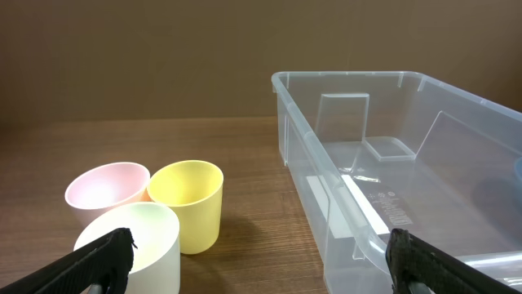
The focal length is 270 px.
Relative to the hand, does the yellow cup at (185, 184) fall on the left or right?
Left for the yellow cup.
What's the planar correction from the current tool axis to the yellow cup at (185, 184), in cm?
You'd move 9.0 centimeters left and 10.5 centimeters down.
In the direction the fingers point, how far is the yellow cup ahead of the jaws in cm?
Looks like 19.1 centimeters.
